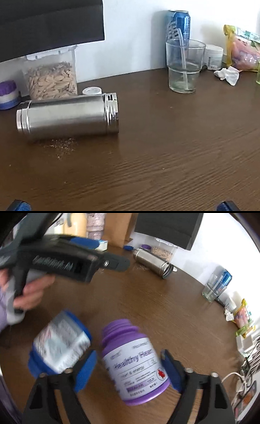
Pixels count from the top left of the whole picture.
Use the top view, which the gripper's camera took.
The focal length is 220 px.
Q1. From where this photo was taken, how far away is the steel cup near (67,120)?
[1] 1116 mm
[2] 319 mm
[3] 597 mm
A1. [2]

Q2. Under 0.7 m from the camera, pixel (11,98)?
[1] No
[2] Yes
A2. [2]

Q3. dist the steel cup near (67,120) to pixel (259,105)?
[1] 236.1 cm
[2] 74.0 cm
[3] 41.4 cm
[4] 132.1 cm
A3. [3]

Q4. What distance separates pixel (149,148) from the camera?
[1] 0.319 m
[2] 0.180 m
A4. [1]

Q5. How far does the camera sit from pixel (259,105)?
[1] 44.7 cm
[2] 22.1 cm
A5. [1]

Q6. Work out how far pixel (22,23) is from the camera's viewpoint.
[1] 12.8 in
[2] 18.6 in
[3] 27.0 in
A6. [1]

